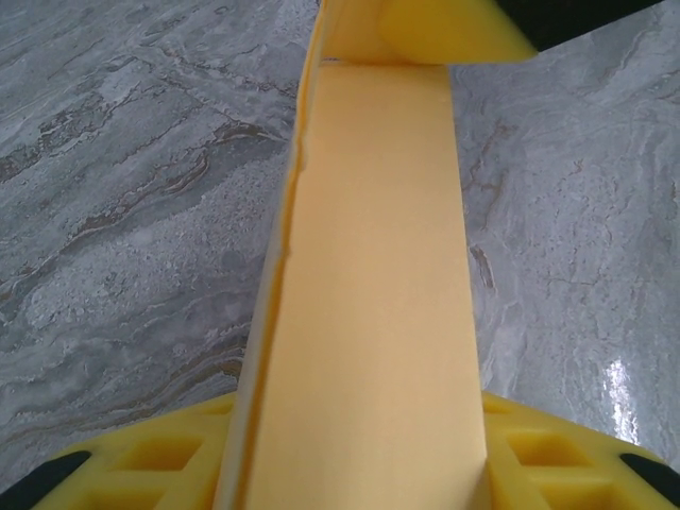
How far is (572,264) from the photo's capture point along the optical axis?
196mm

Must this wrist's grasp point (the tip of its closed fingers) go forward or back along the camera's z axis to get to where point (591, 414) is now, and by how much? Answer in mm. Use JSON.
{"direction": "forward", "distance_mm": 64}

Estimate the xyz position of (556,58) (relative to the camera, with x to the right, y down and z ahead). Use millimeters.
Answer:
(150, -140, 293)

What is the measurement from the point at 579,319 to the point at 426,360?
0.144 meters

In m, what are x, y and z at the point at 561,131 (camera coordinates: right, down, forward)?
(0.130, -0.075, 0.249)

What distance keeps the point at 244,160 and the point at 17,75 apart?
23.3 cm

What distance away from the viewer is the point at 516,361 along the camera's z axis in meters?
0.171

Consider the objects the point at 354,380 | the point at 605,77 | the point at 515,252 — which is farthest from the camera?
the point at 605,77

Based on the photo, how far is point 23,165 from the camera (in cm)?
26.7

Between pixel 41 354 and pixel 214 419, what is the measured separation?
0.531 ft

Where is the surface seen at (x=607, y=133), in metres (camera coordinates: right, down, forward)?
(0.156, -0.073, 0.246)

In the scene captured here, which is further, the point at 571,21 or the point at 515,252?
the point at 515,252

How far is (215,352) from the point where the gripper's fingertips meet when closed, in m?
0.108

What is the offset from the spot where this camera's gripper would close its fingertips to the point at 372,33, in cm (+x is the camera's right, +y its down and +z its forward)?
(0.5, -8.8, 0.6)

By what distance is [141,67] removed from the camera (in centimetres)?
32.5

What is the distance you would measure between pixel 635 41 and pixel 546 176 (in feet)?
0.538

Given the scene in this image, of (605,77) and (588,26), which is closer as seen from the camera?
(588,26)

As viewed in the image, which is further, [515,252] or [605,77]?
[605,77]

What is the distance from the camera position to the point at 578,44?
30.2 centimetres

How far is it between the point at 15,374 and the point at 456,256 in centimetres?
20.5

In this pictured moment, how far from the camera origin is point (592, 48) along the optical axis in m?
0.298

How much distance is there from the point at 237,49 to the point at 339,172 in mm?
297

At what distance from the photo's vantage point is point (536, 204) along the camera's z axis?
218 mm

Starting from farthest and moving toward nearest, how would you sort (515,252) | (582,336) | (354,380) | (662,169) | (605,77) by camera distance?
(605,77) → (662,169) → (515,252) → (582,336) → (354,380)

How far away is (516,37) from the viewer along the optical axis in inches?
3.45

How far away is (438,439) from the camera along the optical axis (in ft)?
0.197

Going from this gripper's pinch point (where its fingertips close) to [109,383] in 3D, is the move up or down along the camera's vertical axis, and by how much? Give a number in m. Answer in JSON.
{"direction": "down", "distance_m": 0.020}
